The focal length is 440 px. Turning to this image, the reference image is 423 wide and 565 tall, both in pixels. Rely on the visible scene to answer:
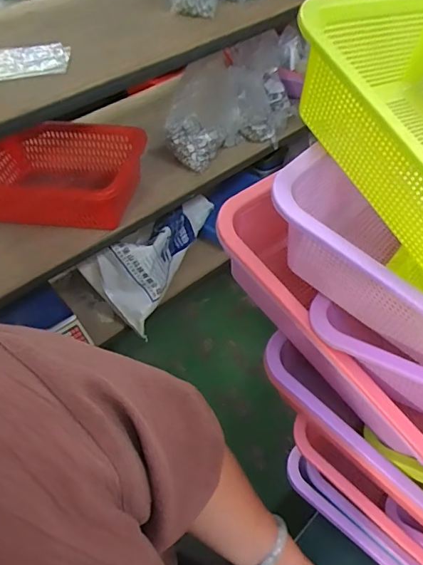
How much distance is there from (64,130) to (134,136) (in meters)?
0.20

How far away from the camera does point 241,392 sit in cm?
148.7

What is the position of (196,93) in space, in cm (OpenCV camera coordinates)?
(-4.0, -55.0, 134.0)

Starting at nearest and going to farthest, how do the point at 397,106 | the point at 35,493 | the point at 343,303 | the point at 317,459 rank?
the point at 35,493 < the point at 343,303 < the point at 397,106 < the point at 317,459

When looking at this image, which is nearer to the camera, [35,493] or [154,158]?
[35,493]

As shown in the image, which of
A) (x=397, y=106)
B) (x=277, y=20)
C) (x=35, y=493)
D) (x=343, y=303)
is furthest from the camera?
(x=277, y=20)

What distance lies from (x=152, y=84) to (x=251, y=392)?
4.007 feet

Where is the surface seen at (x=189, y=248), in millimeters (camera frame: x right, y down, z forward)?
(-77, -121, 1624)

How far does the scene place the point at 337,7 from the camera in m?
0.31

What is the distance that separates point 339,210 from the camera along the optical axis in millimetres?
404

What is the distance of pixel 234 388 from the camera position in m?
1.50

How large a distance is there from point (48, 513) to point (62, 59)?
3.505ft

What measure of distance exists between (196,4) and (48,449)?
1263mm

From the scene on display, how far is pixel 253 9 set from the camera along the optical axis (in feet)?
4.12

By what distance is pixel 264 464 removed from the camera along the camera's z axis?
4.307ft

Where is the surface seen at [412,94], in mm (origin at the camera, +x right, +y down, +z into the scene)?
(185, -171, 409)

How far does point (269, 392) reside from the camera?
1.47 meters

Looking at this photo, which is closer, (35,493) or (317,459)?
(35,493)

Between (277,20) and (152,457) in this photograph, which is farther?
(277,20)

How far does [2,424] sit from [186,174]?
50.89 inches

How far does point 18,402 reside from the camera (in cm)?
16.4

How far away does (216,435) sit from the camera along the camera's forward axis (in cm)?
36.0

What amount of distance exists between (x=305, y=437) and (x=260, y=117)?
1.26m
